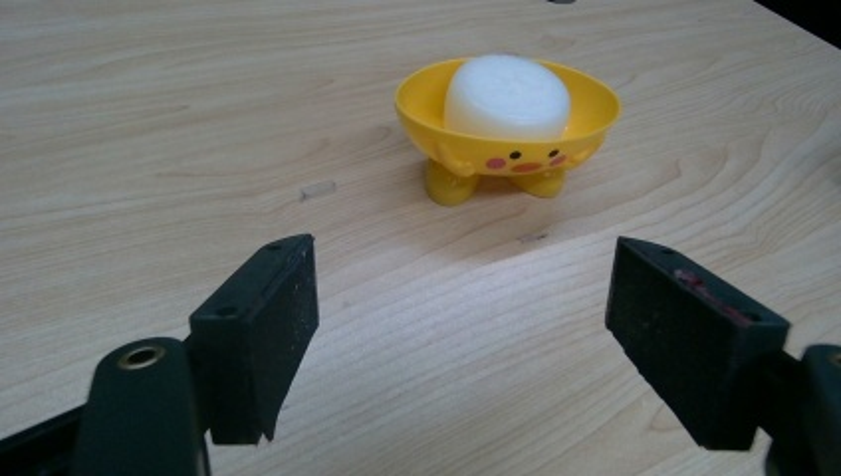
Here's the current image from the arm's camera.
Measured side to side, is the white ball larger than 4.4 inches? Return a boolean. False
